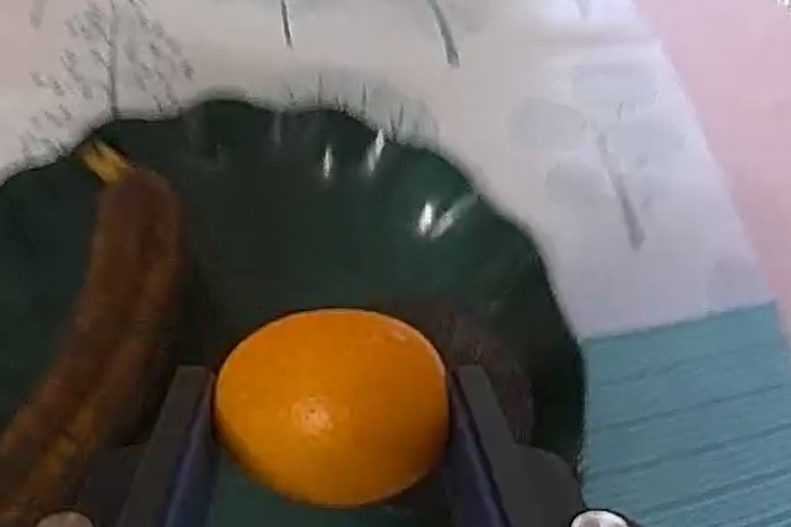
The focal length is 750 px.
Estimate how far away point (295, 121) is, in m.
0.29
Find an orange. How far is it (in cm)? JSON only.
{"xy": [329, 407], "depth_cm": 10.4}
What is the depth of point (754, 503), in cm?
22.1
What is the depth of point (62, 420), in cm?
21.0
